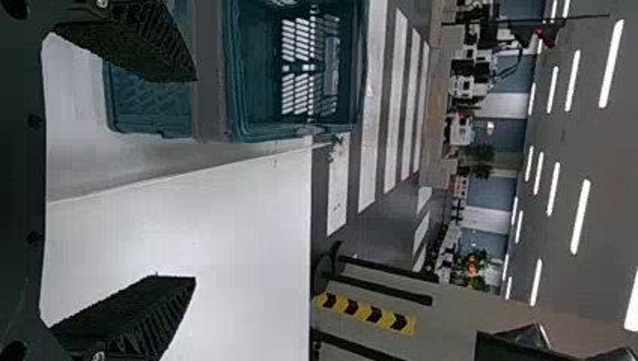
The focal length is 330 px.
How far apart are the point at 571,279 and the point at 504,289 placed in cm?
691.4

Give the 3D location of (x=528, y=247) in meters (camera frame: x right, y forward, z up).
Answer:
(5.866, 9.056, -1.919)

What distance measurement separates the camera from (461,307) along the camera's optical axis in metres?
2.63

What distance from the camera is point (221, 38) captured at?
0.24 m

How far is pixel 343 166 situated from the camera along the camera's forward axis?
9.468 feet

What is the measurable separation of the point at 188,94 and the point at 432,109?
6.91 m

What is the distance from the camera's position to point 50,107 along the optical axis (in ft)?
0.93

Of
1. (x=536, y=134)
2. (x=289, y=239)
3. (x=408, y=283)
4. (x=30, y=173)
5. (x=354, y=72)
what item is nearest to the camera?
(x=30, y=173)

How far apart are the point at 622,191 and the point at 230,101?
5.33 metres

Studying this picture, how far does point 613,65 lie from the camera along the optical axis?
475.9 centimetres

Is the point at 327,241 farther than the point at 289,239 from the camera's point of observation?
Yes

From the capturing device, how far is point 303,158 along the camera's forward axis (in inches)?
27.07

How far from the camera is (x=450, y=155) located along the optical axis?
30.877 ft

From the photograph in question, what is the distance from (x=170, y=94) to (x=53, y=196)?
0.464ft

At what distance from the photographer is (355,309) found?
2541mm

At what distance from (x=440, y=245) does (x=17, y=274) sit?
36.320ft

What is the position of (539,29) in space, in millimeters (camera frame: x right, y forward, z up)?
(3506, 5145, 2389)

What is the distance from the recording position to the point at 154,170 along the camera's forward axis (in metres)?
0.38

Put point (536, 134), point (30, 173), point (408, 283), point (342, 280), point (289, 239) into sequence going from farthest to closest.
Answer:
point (536, 134) > point (408, 283) > point (342, 280) > point (289, 239) > point (30, 173)

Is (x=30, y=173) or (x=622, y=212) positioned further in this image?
(x=622, y=212)

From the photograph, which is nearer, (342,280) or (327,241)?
(342,280)

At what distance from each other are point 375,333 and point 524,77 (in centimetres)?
1372.9

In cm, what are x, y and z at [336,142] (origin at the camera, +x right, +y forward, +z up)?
(13.5, 258.1, 29.1)
